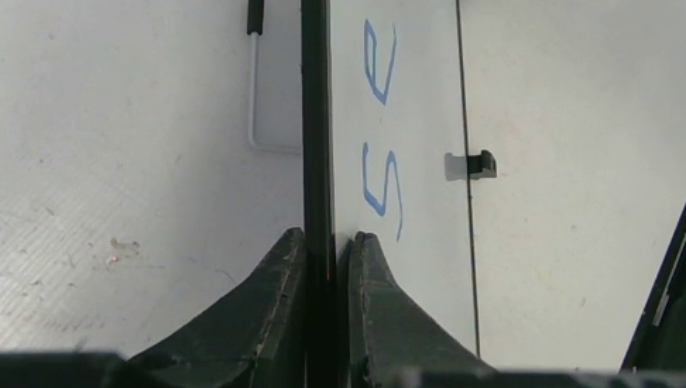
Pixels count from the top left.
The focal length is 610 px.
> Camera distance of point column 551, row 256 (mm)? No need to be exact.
It's about 460 mm away.
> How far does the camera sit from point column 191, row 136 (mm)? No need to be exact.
It's roughly 366 mm from the lens.
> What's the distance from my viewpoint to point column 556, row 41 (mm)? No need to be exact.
The camera is 495 mm from point column 556, row 41.
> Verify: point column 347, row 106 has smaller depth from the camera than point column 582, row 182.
Yep
